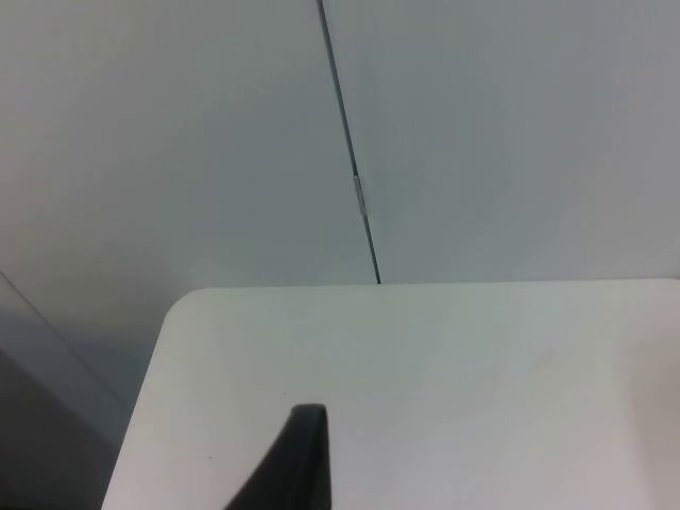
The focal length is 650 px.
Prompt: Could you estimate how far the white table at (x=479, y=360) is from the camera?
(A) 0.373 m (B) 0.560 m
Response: (B) 0.560 m

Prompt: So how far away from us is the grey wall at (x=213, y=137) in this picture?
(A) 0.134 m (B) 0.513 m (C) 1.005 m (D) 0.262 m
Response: (B) 0.513 m

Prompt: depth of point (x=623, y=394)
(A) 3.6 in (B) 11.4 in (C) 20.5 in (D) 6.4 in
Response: (C) 20.5 in

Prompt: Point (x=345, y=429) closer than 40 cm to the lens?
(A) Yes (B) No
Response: (B) No

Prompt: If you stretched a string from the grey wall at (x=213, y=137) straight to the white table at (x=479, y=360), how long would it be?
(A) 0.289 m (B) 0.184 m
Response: (A) 0.289 m

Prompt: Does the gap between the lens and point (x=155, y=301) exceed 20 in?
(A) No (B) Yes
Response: (B) Yes

